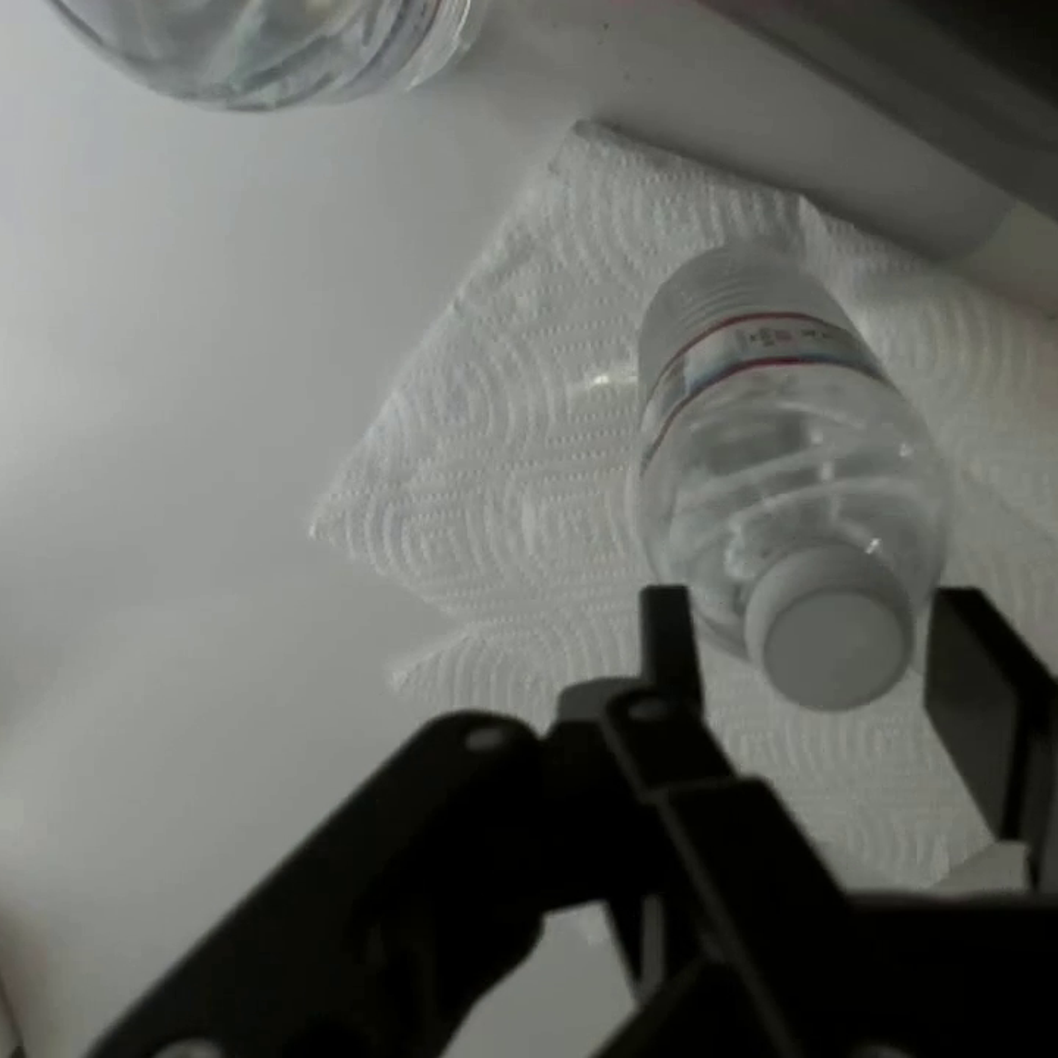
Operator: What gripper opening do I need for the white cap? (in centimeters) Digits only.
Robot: 2.5
